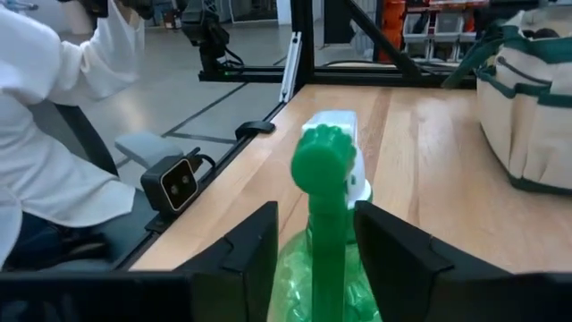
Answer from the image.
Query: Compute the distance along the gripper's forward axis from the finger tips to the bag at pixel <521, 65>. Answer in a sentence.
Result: I'd say 17.2 centimetres.
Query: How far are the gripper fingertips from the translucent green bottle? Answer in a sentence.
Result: It measures 2.8 centimetres.
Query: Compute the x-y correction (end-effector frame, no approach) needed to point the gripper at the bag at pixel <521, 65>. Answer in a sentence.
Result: That's 19.7 centimetres to the right and 4.7 centimetres up.
